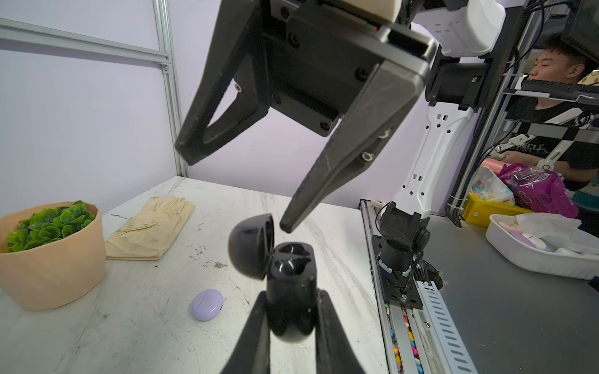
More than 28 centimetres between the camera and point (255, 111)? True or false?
false
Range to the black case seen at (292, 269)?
8 centimetres
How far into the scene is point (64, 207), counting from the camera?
37 centimetres
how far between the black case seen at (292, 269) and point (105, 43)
73 centimetres
